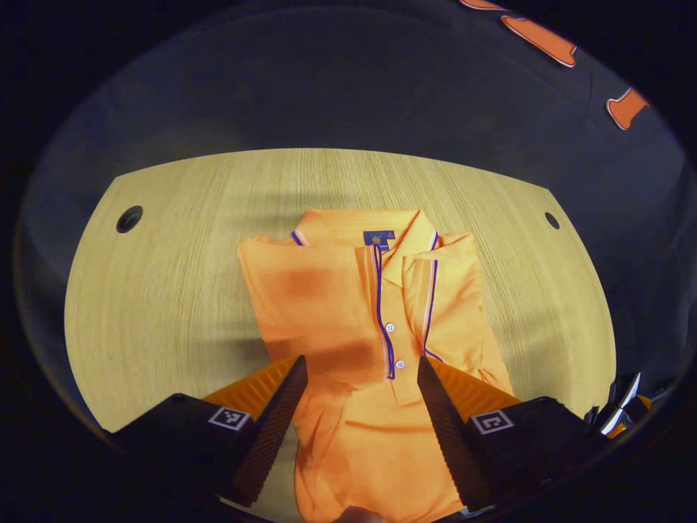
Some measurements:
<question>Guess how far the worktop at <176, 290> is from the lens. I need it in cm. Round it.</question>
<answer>around 21 cm</answer>
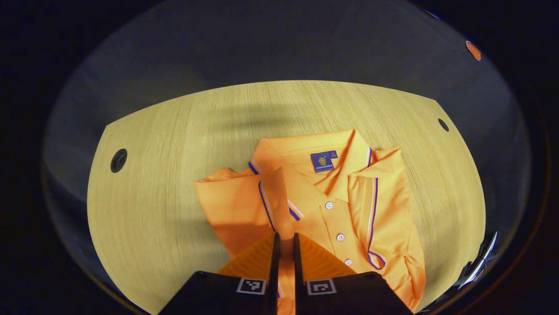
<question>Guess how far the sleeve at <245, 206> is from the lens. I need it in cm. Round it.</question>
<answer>around 17 cm</answer>
